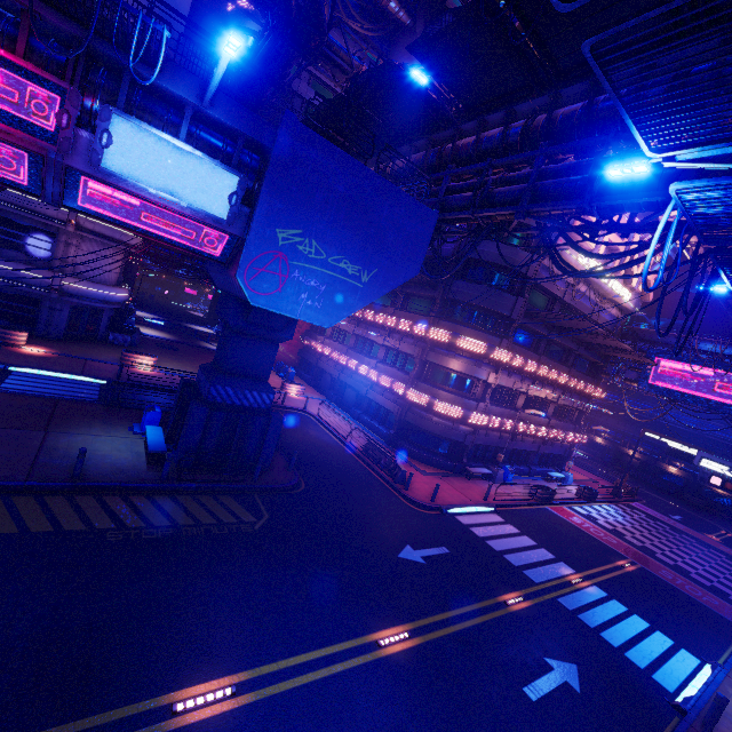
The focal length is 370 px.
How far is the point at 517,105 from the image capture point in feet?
49.6

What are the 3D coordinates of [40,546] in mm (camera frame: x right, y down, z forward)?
(-8474, 4691, 9531)

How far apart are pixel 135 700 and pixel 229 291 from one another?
12500mm

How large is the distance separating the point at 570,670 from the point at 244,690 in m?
9.97

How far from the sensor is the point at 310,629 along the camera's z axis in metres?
9.74

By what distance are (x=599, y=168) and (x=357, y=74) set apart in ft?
39.5

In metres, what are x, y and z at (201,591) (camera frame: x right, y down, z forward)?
(-4.39, 6.04, 9.78)

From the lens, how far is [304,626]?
9.79m

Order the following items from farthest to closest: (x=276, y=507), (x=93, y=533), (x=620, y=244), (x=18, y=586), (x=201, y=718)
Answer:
(x=276, y=507) → (x=620, y=244) → (x=93, y=533) → (x=18, y=586) → (x=201, y=718)

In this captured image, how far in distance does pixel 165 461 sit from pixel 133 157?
396 inches

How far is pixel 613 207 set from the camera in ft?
39.7

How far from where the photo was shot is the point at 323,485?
1814 centimetres

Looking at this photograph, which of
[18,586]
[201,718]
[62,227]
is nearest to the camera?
[201,718]

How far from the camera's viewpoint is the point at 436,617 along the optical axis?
11.8 meters

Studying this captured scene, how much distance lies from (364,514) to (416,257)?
11680mm

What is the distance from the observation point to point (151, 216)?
11078 mm

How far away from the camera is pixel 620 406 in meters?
56.2

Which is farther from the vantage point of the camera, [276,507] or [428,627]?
[276,507]

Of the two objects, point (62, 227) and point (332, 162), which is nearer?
point (332, 162)

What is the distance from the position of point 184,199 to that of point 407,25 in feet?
164

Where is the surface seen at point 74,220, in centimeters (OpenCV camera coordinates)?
(-1946, -975, 2447)

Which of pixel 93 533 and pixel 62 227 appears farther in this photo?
pixel 62 227

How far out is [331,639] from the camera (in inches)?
380
